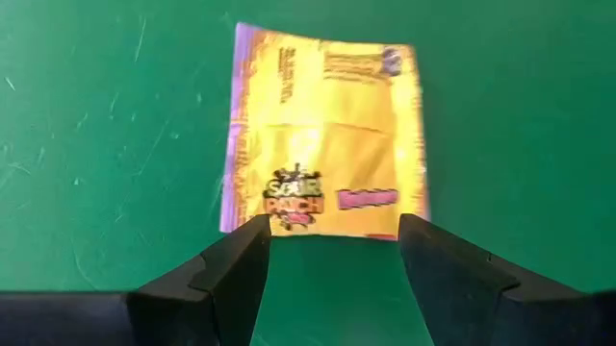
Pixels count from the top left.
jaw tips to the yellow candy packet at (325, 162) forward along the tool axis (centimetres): 1.8
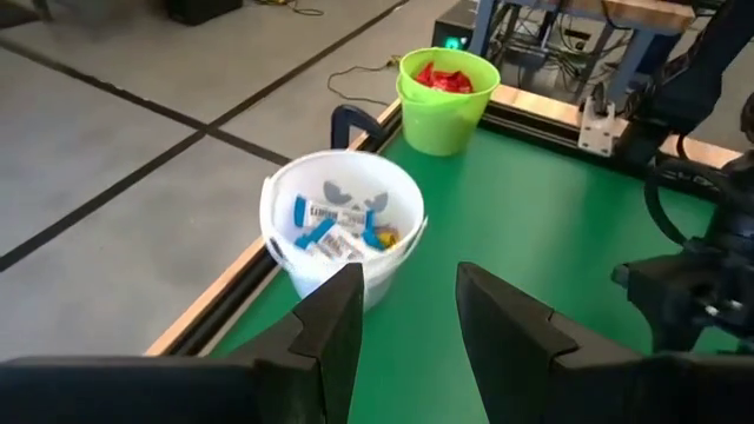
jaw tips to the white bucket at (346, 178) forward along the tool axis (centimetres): 31.0
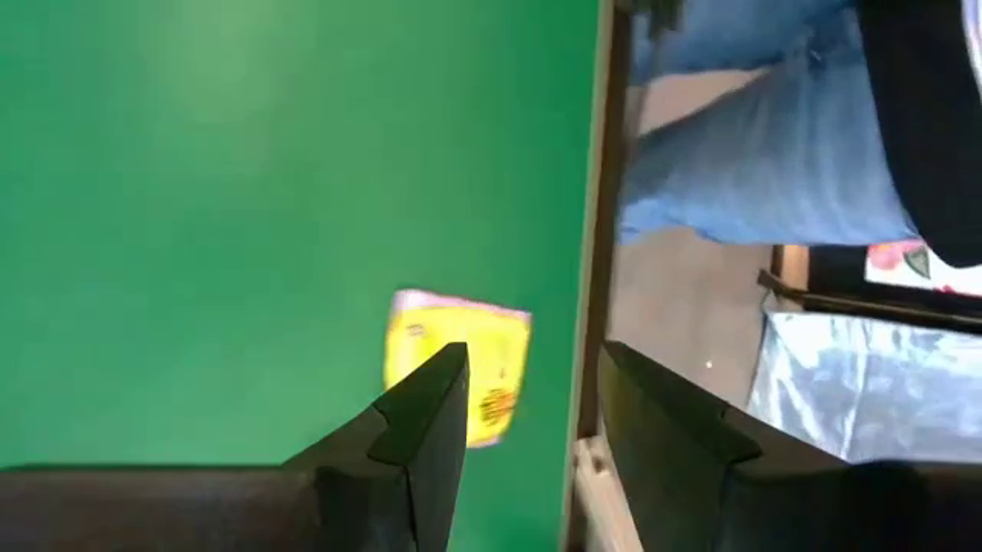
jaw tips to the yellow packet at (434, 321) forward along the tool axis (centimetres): 14.9
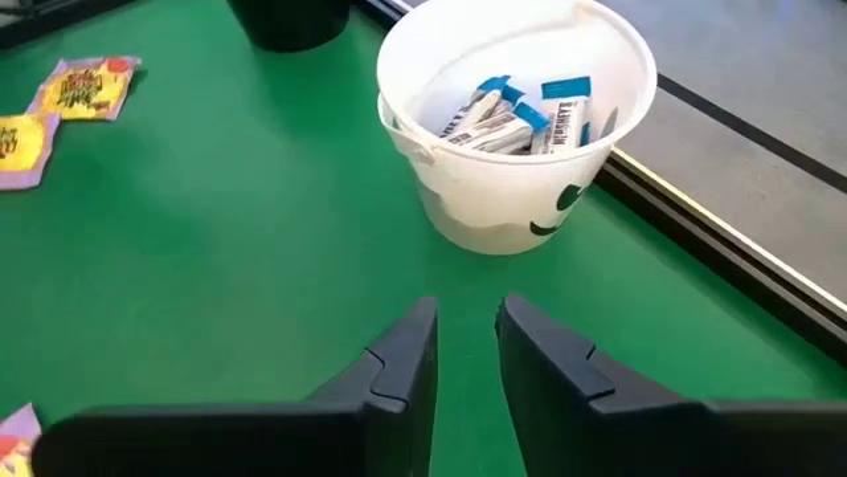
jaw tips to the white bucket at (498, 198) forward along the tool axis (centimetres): 12.4
